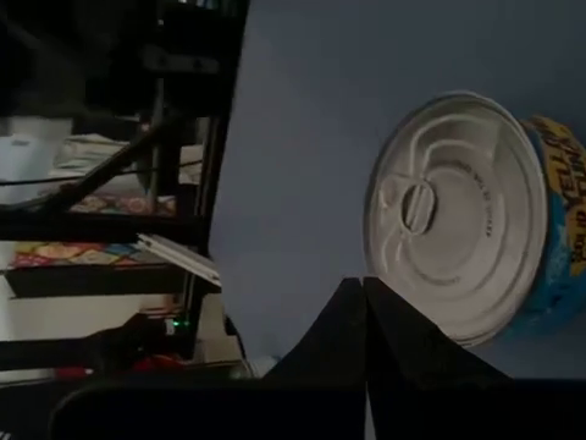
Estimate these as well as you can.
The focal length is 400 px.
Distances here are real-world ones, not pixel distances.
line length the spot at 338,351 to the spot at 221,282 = 49.6 cm.
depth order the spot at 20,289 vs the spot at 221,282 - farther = The spot at 20,289.
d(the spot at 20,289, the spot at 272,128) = 335.0 cm.
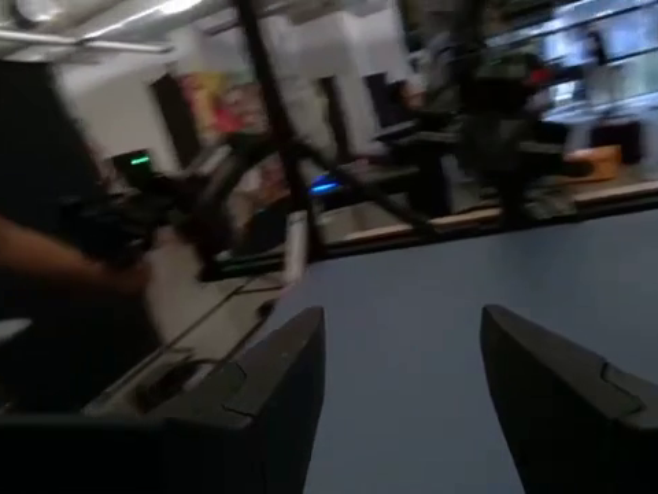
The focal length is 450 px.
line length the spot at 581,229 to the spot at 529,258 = 11.3 cm.
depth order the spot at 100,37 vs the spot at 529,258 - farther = The spot at 100,37.
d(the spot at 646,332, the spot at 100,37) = 541.6 cm.
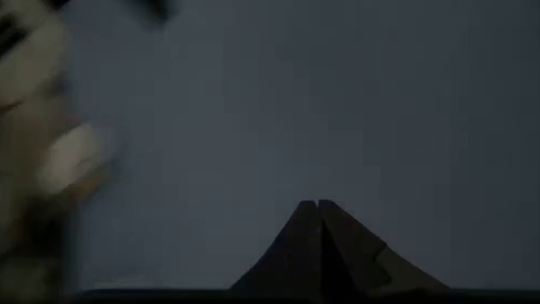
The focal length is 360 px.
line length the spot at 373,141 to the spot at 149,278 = 25.2 cm.
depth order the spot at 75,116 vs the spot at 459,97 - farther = The spot at 75,116.
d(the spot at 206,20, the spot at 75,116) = 22.7 cm.
